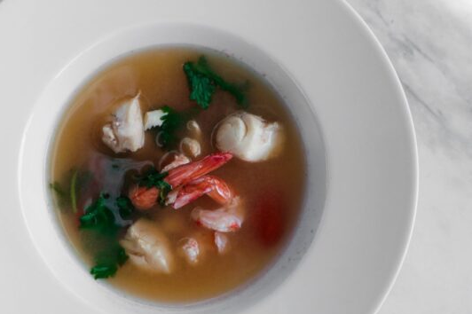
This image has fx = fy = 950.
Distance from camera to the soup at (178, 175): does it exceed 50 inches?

No.

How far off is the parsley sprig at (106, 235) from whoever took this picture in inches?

19.3 inches.

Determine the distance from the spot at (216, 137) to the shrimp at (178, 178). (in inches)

1.2 inches.

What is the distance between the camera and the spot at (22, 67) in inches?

17.2 inches.

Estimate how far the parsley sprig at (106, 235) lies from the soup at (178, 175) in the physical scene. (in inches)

2.0 inches.

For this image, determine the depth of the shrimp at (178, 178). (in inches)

18.7 inches.

